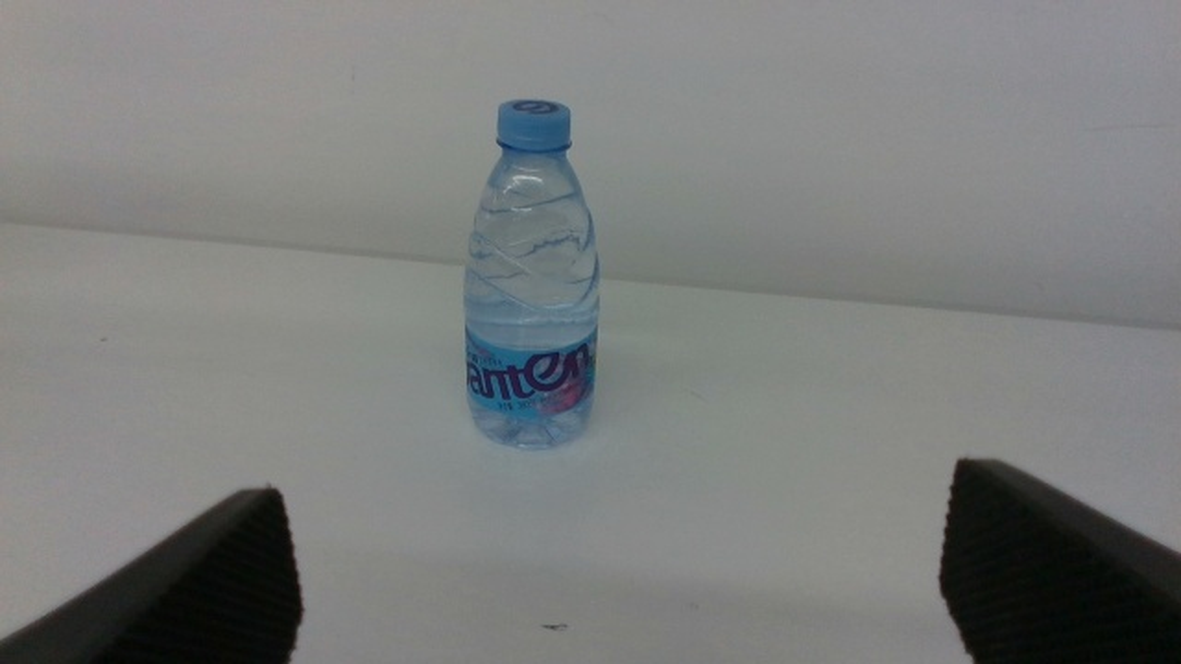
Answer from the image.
the bottle overall length: 16.3 cm
the bottle - width: 6.0 cm
